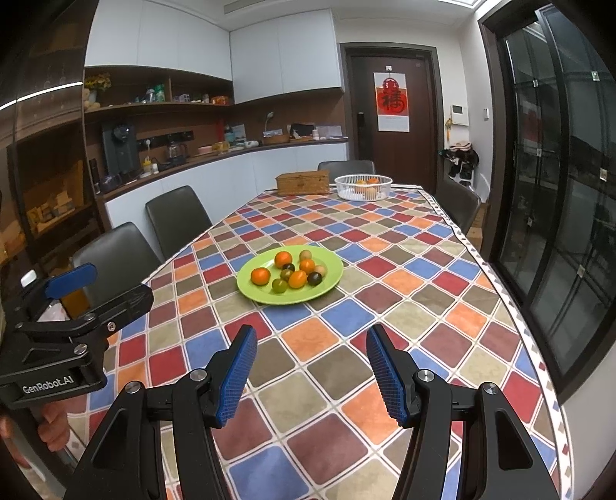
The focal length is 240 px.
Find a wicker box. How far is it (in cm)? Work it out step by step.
Pixel: (296, 183)
Edges: (276, 184), (328, 182)
Apparent size = sqrt((328 - 276)^2 + (184 - 182)^2) = 52 px
Actual size ≈ 25.6 cm
Depth = focal length * actual size / apparent size = 240 * 25.6 / 52 = 118.2 cm
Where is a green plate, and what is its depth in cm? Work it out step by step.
Pixel: (326, 257)
Edges: (236, 281), (342, 268)
Apparent size = sqrt((342 - 236)^2 + (281 - 268)^2) = 107 px
Actual size ≈ 22.0 cm
Depth = focal length * actual size / apparent size = 240 * 22.0 / 107 = 49.3 cm
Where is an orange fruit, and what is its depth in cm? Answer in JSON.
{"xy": [260, 276], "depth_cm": 46.2}
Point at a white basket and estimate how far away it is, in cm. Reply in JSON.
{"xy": [347, 186], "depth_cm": 93.5}
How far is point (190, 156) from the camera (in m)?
1.759
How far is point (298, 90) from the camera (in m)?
1.682
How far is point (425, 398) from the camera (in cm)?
6.7
